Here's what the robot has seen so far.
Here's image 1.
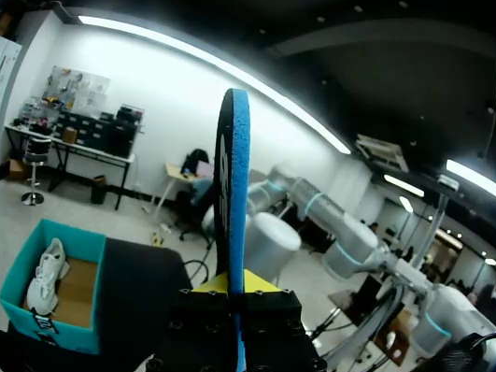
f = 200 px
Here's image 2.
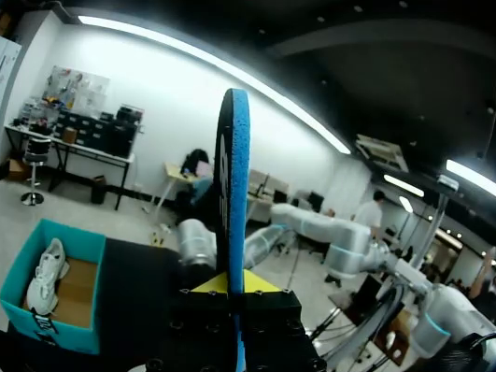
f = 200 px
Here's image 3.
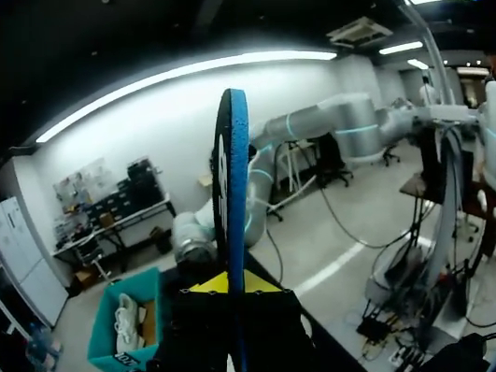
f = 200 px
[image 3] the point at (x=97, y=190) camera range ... 7 ft.
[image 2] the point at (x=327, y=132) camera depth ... 12 ft.
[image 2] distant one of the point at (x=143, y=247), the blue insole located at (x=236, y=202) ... The point at (x=143, y=247).
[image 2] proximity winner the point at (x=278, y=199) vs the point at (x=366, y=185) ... The point at (x=278, y=199).
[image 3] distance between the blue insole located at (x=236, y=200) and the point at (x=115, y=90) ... 10 ft.
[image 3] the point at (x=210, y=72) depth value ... 10 ft.
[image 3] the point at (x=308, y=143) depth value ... 11 ft.
